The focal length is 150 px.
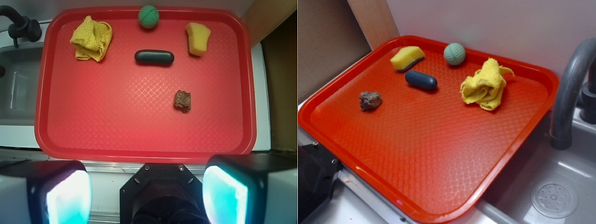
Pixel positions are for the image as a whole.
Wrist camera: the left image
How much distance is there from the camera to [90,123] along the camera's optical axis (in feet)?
0.961

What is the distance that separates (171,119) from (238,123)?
12.8cm

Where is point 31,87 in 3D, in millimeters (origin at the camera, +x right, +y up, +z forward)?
(-243, 59, 323)

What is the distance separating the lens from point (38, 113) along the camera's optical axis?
282 mm

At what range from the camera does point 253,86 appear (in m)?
0.279

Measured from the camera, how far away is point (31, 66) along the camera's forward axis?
1.075 feet

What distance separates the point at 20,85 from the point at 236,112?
1.500 feet

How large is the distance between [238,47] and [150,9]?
19.1 centimetres

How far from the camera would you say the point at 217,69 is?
296 millimetres

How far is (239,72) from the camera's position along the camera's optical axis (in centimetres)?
29.4

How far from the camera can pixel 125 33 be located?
0.309m

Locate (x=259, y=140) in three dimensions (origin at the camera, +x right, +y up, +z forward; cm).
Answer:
(23.5, -5.3, 29.1)

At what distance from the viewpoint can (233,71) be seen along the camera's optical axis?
295 millimetres

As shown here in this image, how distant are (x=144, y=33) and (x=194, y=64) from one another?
119mm
